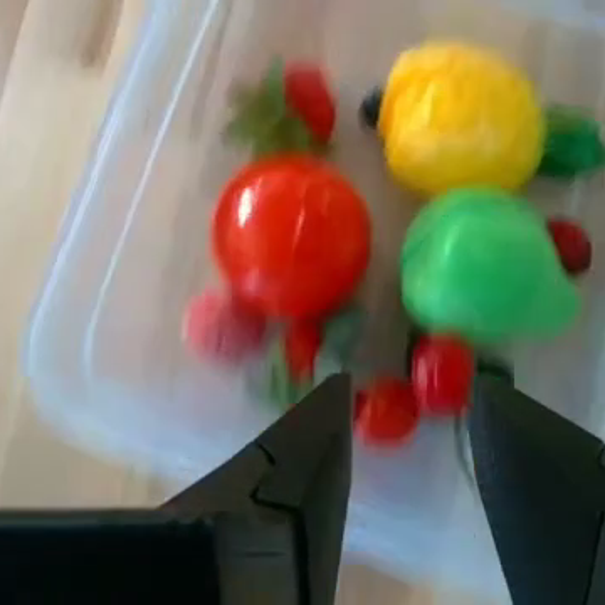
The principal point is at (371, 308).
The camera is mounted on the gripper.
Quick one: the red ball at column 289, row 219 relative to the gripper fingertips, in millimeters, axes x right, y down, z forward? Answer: -35, -47, 61
